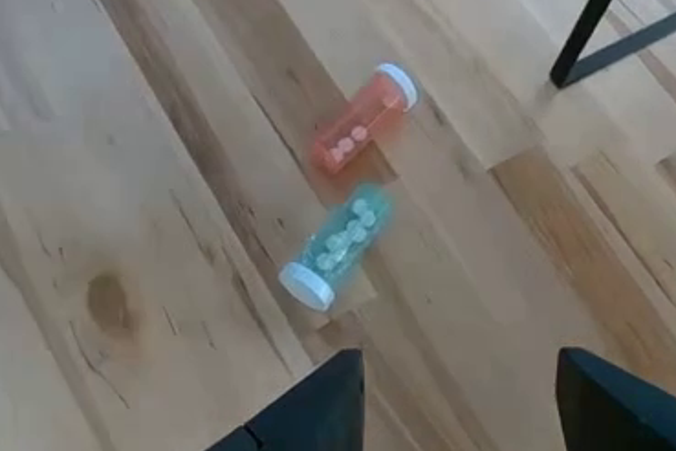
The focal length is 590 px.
In pixel coordinates where y counts downward from the top row, which of the pink bottle @ (359, 120) or the green bottle @ (336, 246) has the smaller y value?
the pink bottle
In a y-up frame laid over the photo, is the y component of the offset vector from the green bottle @ (336, 246) toward the pink bottle @ (359, 120) positive or negative?
positive
